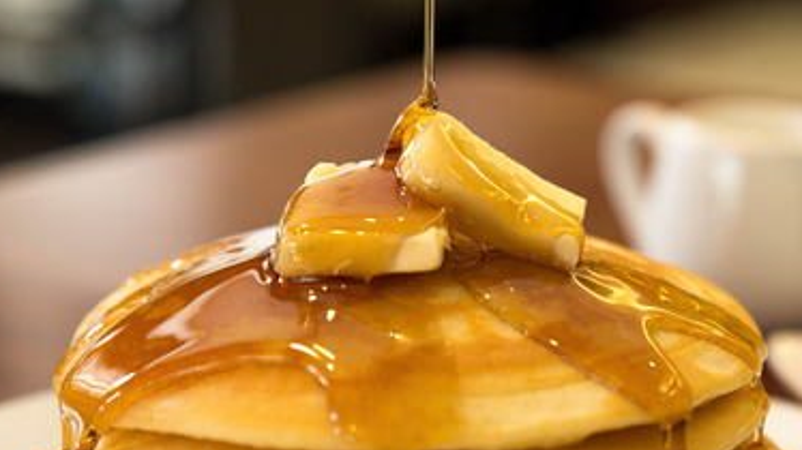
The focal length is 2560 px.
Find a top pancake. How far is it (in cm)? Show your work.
Pixel: (404, 352)
Edge pixels: (63, 365), (758, 346)
Size in pixels = sqrt((758 - 63)^2 + (365 - 346)^2) = 695 px
Actual size ≈ 12.1 cm
Depth = focal length * actual size / size in pixels = 2560 * 12.1 / 695 = 44.6 cm
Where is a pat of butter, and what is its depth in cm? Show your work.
Pixel: (492, 193)
Edge pixels: (410, 140), (580, 251)
Size in pixels = sqrt((580 - 410)^2 + (251 - 140)^2) = 203 px
Actual size ≈ 3.7 cm
Depth = focal length * actual size / size in pixels = 2560 * 3.7 / 203 = 46.7 cm
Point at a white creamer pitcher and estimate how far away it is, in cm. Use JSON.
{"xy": [740, 198], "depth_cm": 71.1}
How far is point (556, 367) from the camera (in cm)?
44.6
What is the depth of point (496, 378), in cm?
44.1
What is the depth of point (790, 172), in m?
0.710
